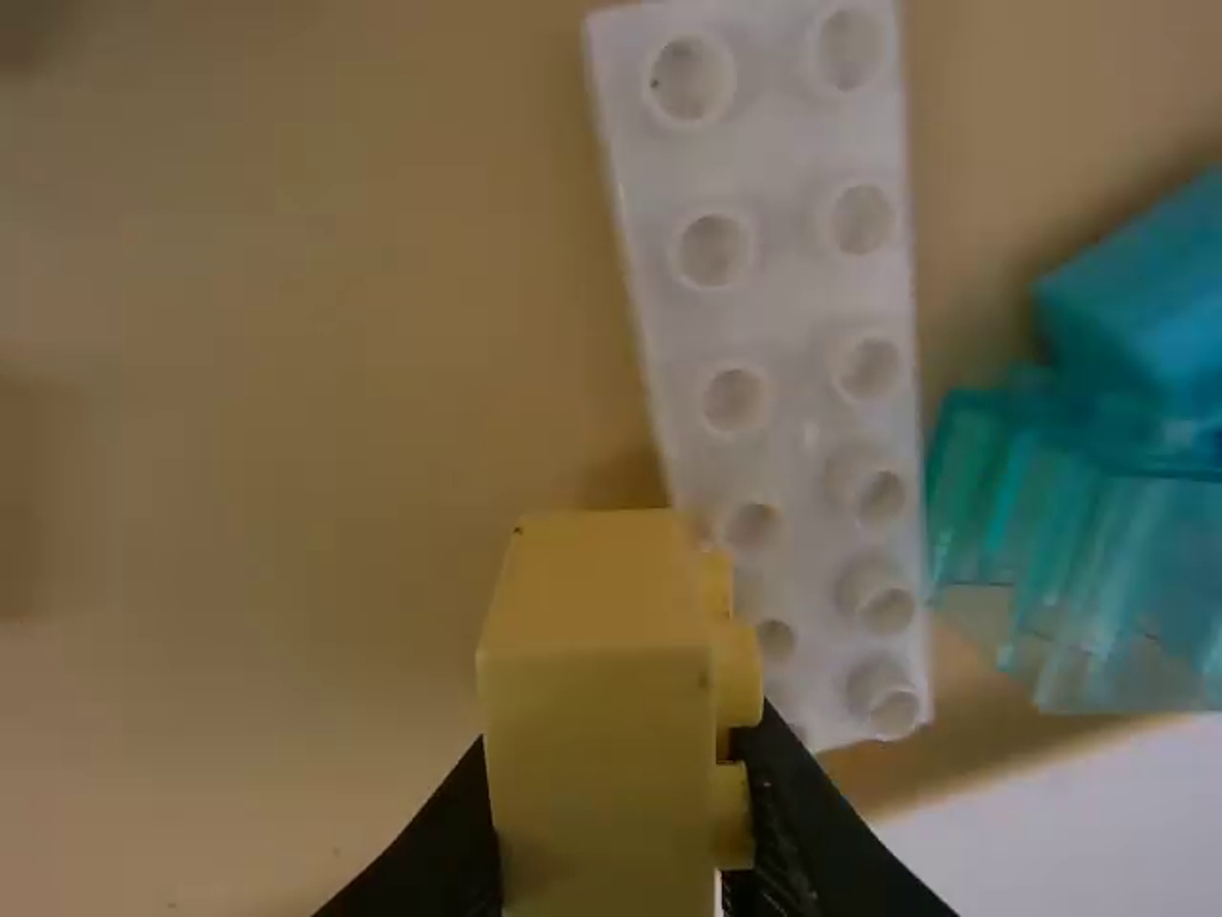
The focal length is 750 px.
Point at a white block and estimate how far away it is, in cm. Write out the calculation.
Position in the image: (764, 287)
Endpoints: (648, 382), (914, 361)
Apparent size = √((914 − 648)² + (382 − 361)²) = 267 px
True size ≈ 3.2 cm
Depth = focal length × true size / apparent size = 750 × 3.2 / 267 = 9.0 cm
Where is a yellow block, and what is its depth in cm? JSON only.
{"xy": [592, 667], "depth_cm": 6.3}
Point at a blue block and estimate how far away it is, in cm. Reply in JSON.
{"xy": [1156, 298], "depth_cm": 8.4}
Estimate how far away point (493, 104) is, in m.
0.081
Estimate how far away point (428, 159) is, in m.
0.082
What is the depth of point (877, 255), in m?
0.085
